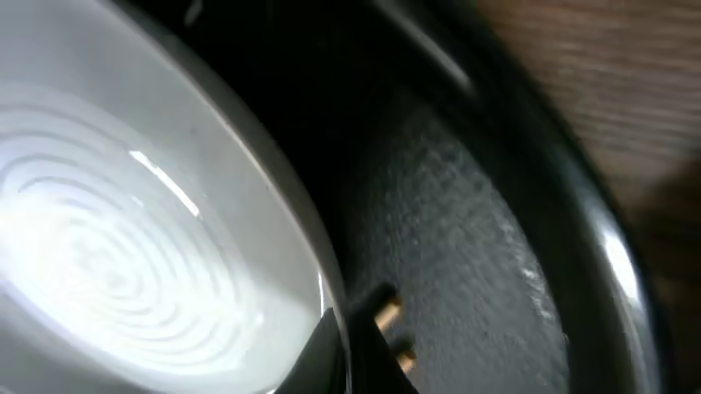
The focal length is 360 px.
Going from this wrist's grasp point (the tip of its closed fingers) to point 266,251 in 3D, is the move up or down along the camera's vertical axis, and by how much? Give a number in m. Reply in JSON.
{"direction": "up", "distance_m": 0.019}

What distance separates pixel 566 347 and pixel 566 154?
5.6 cm

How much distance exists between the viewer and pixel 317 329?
7.8 centimetres

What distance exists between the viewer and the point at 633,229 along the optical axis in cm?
7.8

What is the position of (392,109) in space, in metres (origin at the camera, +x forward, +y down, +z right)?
(0.078, -0.019, 0.010)

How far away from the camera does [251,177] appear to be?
9.3cm

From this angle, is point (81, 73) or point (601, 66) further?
point (81, 73)

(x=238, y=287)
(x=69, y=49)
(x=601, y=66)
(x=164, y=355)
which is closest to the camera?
(x=601, y=66)

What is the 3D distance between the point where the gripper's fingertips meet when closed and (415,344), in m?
0.03

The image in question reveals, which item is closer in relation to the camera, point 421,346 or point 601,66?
point 601,66

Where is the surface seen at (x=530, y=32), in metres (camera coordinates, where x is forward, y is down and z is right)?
(0.066, -0.031, 0.034)

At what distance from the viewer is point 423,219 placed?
8.9cm

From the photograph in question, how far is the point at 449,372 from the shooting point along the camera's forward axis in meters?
0.11

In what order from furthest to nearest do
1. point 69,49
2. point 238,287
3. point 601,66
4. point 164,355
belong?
point 164,355, point 238,287, point 69,49, point 601,66

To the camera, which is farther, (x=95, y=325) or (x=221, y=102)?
(x=95, y=325)

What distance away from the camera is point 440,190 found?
3.32 inches

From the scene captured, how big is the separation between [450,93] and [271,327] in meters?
0.09

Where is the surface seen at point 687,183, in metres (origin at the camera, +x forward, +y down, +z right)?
(0.072, -0.003, 0.069)

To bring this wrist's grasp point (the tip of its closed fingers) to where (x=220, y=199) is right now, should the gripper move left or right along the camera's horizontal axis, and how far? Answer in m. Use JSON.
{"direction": "left", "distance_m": 0.035}

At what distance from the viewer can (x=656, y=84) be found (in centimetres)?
6.5

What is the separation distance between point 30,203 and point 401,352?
0.436 feet

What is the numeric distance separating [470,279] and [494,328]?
18 mm

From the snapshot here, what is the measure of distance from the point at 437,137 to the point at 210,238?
72 millimetres

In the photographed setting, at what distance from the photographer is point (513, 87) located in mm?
70

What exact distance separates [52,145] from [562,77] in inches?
5.33

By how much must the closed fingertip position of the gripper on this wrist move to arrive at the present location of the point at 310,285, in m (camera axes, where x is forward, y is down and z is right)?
(0.009, -0.009, -0.011)

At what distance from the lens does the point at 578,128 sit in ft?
0.23
